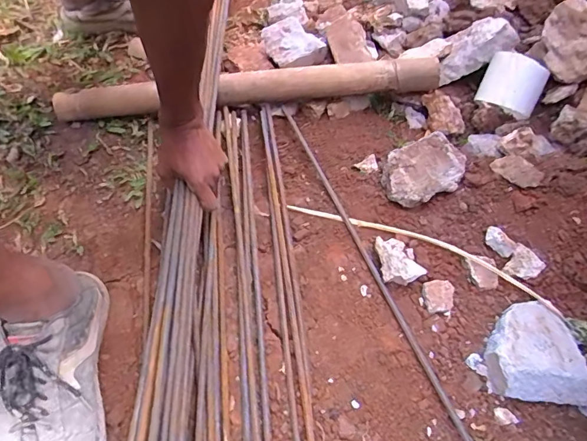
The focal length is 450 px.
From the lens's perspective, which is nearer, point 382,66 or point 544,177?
point 544,177

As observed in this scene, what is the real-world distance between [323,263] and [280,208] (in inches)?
3.86

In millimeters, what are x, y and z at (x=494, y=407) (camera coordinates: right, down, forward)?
(218, 203, 493)

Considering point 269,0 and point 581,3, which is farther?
point 269,0

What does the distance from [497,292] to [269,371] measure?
0.954ft

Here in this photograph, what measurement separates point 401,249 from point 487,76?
1.063ft

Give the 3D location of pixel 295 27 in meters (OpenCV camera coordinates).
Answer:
(0.004, -0.348, 0.821)

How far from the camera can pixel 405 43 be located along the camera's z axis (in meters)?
0.793

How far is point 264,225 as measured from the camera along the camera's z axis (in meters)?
0.615

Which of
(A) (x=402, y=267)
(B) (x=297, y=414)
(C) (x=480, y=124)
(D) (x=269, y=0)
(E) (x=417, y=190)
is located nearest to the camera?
(B) (x=297, y=414)

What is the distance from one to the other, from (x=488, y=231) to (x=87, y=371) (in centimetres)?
49.1

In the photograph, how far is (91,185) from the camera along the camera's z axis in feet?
2.210

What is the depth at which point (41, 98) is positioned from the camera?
74.2 centimetres

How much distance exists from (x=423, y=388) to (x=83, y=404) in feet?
1.144

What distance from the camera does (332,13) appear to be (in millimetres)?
850

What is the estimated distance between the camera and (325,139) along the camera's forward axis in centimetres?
72.4

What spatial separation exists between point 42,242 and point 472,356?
565mm

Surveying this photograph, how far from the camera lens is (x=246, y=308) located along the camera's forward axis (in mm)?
543

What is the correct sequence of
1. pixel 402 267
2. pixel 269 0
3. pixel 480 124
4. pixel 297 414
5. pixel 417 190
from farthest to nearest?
1. pixel 269 0
2. pixel 480 124
3. pixel 417 190
4. pixel 402 267
5. pixel 297 414

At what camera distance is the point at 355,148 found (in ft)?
2.319

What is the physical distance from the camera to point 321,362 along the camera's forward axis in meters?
0.508

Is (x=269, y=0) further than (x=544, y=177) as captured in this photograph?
Yes

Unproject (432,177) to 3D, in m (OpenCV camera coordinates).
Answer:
(0.185, -0.057, 0.605)
